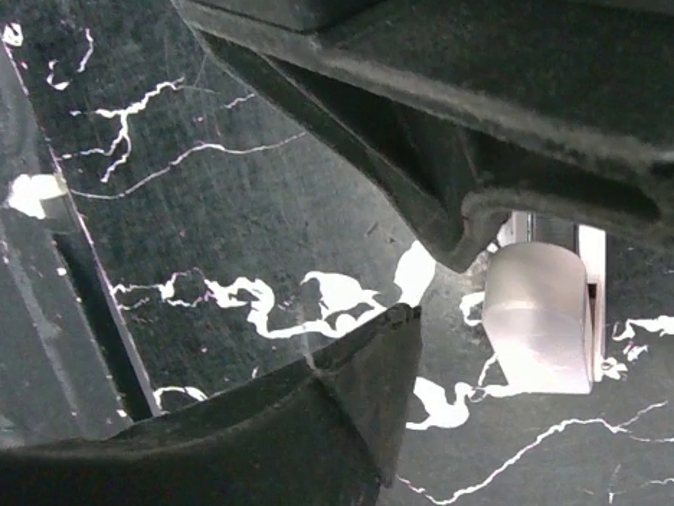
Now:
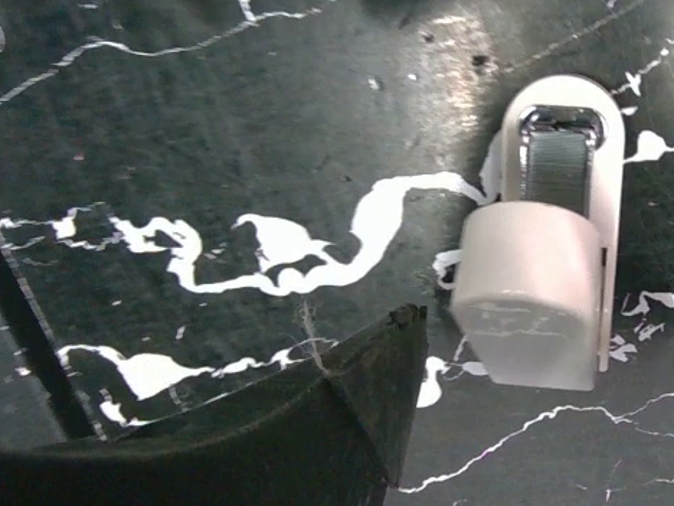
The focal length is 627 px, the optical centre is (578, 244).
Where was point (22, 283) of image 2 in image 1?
[126, 337]
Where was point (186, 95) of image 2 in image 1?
[268, 181]
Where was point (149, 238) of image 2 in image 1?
[233, 295]
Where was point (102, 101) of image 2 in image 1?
[203, 189]
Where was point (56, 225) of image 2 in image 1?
[161, 288]
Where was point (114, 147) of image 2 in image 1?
[210, 224]
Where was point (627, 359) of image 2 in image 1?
[619, 377]
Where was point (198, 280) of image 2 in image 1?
[270, 327]
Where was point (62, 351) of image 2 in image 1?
[157, 393]
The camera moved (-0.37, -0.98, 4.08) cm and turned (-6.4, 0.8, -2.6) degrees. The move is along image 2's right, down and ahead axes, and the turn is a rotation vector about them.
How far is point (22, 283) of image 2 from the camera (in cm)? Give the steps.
Match in image 1: (126, 337)
Lens distortion: too large to triangulate
Depth by eye ~ 17.2 cm
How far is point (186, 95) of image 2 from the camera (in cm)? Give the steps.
Match in image 1: (268, 181)
Lens distortion: small
Without the rotation = (268, 181) rotated by (6.4, -0.8, 2.6) degrees = (256, 94)
Parallax in x = 256 - 186 = 70 px
Pixels from centre = 256 - 578 = -322 px
Depth = (focal length * move right - pixels from centre * move ahead) / parallax = (627 * (-0.37) - (-322) * 4.08) / 70 = (-231.99 - (-1313.76)) / 70 = 1081.77 / 70 = 15.5 cm
